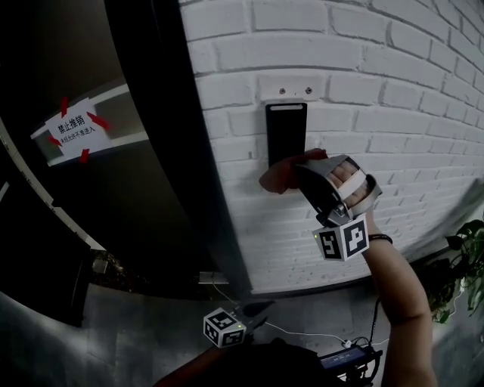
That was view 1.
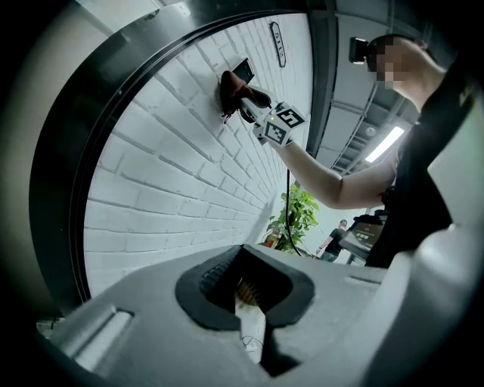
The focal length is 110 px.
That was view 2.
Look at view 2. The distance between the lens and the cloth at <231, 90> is 23 cm.
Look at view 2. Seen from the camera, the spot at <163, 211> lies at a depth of 26 cm.
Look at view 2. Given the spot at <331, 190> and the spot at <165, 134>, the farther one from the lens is the spot at <331, 190>.
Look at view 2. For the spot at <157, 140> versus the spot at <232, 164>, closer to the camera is the spot at <157, 140>.
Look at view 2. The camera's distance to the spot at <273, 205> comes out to 159 cm.
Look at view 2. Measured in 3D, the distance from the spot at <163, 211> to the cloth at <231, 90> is 36 cm.
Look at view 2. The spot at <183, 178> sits 28 cm from the camera.
